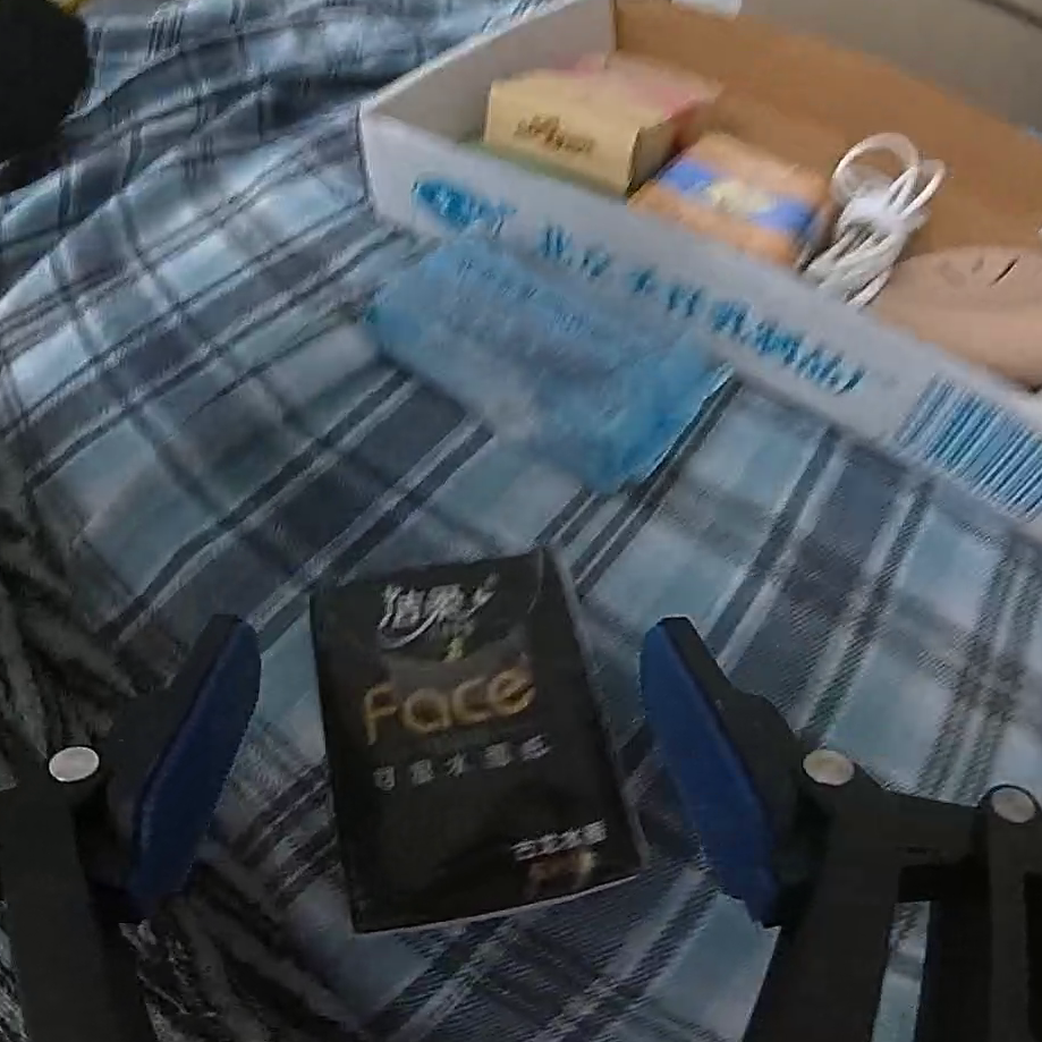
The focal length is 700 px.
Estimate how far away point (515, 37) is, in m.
0.236
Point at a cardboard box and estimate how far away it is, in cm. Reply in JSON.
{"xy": [801, 100], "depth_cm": 25.6}
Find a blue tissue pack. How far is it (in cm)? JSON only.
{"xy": [574, 377], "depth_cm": 14.8}
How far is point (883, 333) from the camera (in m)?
0.133
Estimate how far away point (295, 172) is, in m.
0.252
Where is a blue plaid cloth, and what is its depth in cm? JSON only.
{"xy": [140, 294], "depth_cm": 21.8}
